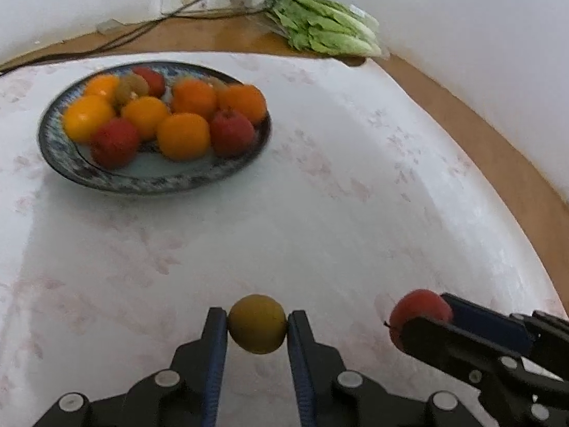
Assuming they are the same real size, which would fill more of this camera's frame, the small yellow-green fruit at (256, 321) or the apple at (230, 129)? The small yellow-green fruit
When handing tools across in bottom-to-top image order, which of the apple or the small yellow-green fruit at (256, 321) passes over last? The apple
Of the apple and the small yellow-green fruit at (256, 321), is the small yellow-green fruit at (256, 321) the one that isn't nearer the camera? No
